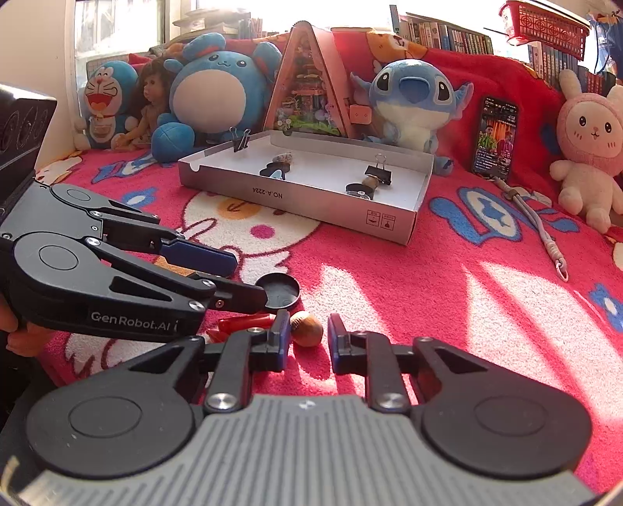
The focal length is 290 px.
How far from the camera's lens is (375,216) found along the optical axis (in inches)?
9.94

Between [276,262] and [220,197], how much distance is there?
14.2 centimetres

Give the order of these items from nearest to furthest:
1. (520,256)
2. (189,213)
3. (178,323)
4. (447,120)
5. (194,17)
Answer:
(178,323) → (520,256) → (189,213) → (447,120) → (194,17)

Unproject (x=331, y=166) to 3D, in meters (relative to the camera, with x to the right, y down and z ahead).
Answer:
(0.034, -0.121, 0.420)

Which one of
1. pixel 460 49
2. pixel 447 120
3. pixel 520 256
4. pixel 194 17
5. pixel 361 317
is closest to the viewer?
pixel 361 317

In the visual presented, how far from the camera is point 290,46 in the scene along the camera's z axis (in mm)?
406

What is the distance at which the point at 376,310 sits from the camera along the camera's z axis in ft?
0.63

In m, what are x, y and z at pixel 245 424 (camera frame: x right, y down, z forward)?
(-0.012, 0.035, 0.049)

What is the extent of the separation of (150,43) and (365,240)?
1.01 meters

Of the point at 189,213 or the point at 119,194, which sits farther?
the point at 119,194

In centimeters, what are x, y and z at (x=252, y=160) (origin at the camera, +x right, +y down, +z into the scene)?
(-8.8, -13.9, 44.0)

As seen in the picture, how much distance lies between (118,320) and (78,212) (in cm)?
8.8

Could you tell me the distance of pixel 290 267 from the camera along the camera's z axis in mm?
229

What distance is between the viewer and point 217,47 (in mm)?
449

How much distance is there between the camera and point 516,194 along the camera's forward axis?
14.13 inches

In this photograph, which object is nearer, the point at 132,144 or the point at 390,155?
the point at 390,155

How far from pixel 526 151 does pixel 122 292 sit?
615mm

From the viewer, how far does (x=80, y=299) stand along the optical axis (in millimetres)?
76

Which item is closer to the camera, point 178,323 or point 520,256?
point 178,323

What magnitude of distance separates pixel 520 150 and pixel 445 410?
566 millimetres

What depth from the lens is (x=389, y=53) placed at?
1.458 ft

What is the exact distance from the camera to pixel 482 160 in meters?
0.45

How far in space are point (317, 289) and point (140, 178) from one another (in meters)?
0.35
